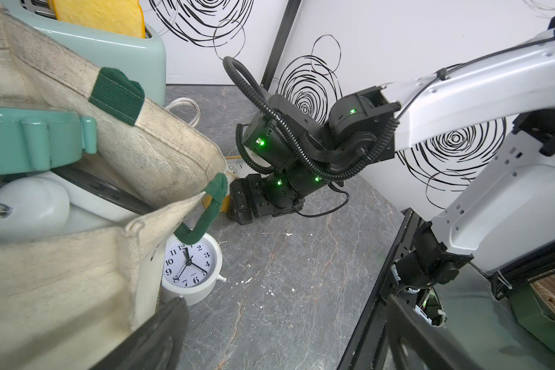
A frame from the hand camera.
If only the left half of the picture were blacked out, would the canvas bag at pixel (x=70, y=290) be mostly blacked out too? Yes
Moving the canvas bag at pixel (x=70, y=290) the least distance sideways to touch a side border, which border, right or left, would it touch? Left
